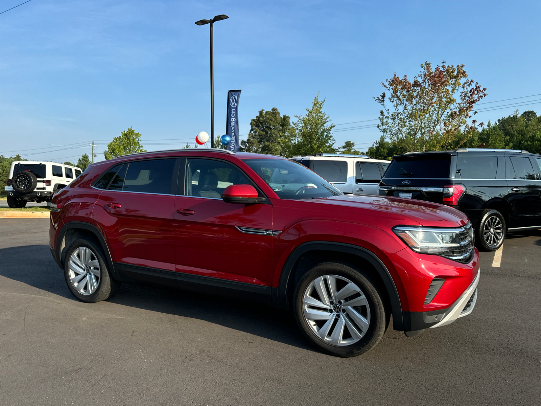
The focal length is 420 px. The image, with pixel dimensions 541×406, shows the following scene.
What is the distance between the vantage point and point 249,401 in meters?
2.72

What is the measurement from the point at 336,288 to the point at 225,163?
1.66m

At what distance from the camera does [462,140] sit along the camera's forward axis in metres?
23.6

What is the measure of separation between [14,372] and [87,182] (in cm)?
243

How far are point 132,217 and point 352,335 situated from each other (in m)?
2.53

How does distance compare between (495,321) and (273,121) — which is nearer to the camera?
(495,321)

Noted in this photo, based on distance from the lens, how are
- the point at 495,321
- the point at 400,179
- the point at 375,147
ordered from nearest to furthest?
the point at 495,321, the point at 400,179, the point at 375,147

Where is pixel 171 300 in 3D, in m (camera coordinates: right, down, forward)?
(-1.17, 1.16, 4.93)

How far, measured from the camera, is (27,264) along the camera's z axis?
6.72 metres

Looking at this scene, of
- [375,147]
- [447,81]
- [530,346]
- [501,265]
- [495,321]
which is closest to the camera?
[530,346]

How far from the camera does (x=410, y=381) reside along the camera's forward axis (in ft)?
9.78

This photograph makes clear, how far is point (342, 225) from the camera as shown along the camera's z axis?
3.29m

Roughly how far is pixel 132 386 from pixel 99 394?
0.70ft

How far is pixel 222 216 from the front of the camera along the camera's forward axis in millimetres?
3828

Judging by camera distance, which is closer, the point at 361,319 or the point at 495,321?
the point at 361,319

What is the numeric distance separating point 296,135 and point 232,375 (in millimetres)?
25575

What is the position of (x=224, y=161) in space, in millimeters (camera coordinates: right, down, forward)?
(-457, -410, 4156)

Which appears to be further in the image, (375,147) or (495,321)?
(375,147)

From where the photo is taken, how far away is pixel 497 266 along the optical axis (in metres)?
6.76

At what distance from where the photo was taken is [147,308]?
4641mm

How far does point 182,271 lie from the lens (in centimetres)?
407

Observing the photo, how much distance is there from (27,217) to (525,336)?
15.3m

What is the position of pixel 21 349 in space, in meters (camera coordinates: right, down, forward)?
(-2.10, 1.24, 3.52)
